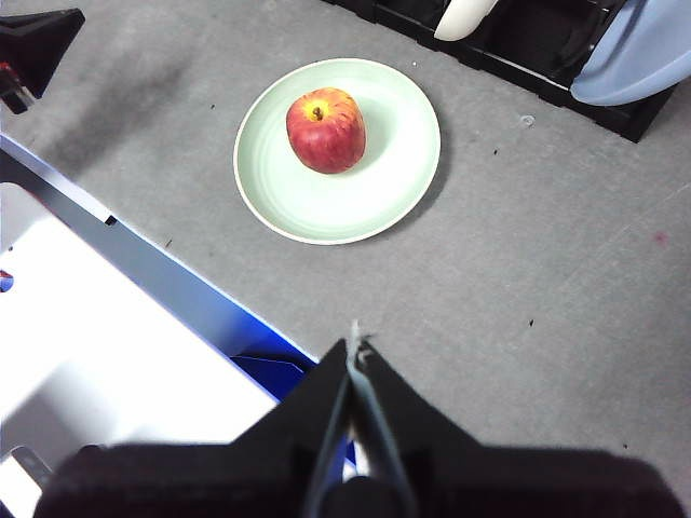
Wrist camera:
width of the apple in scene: 6.6 centimetres
